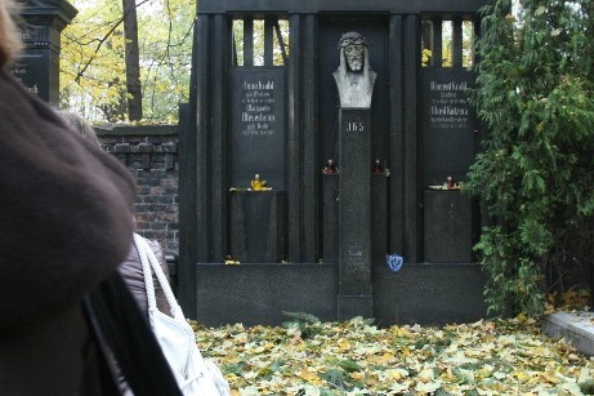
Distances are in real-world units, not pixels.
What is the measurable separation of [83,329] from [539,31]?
27.3 ft

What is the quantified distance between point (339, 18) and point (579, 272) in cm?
379

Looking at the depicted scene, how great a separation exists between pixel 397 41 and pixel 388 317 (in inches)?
118

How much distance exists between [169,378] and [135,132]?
10.8 meters

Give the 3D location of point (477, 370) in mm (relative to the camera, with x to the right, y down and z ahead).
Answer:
(1361, 1303, 6670)

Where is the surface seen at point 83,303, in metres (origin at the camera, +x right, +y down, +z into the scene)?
(-0.26, 0.13, 1.09)

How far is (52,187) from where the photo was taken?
892 mm

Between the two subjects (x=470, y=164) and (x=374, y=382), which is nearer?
(x=374, y=382)

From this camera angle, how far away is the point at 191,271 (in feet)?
33.0

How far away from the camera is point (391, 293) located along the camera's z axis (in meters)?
9.61

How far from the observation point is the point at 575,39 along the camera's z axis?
8512 mm

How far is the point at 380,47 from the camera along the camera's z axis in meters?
9.95

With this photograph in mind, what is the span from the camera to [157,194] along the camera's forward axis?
11.9m

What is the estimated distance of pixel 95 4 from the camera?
2693cm

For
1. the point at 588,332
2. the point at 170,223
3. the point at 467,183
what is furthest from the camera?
the point at 170,223

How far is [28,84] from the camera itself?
407 inches

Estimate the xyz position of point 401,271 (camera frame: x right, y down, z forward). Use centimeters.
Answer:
(113, 80, 961)

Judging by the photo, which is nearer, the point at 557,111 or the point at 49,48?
the point at 557,111

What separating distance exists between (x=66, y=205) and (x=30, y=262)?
0.07 metres

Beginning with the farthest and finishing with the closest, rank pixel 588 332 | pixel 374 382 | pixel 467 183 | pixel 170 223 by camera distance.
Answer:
1. pixel 170 223
2. pixel 467 183
3. pixel 588 332
4. pixel 374 382

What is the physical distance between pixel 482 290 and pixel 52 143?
892cm

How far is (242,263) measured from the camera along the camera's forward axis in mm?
9704

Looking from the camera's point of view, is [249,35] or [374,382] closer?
[374,382]
